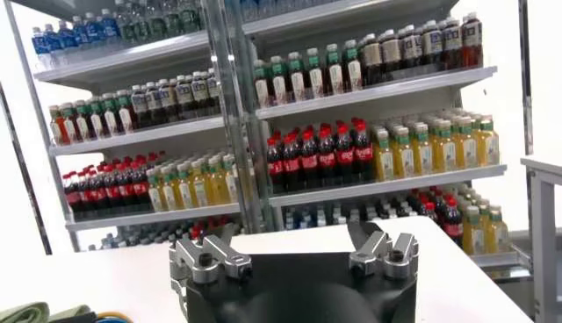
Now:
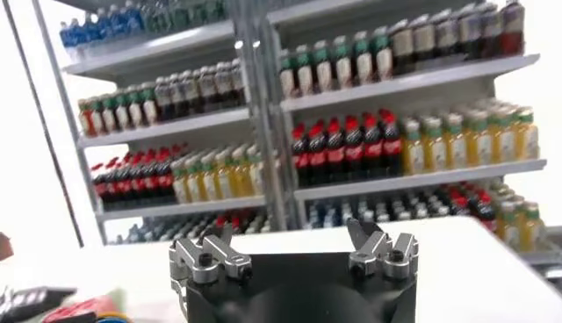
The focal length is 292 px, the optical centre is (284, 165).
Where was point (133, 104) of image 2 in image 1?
[108, 112]
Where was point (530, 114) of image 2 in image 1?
[491, 122]
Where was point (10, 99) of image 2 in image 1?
out of view
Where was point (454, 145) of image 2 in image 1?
[421, 151]
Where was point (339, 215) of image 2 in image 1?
[314, 221]
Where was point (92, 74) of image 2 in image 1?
[66, 81]
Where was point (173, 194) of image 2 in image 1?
[148, 202]
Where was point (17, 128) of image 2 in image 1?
out of view
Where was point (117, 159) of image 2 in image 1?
[91, 167]
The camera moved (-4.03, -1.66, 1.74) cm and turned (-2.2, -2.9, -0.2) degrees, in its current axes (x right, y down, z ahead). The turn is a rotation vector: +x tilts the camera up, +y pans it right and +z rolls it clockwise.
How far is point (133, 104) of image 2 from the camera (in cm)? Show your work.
Same point in image 1: (108, 112)
Lens distortion: small
Corrected for the turn = (108, 112) rotated by (2.2, 2.9, 0.2) degrees = (127, 101)
Shift in x = 127 - 133 = -6 px, too small to triangulate
Depth ≈ 129.0 cm
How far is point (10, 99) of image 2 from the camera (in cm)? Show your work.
Same point in image 1: out of view, so can't triangulate
Depth ≈ 219.3 cm
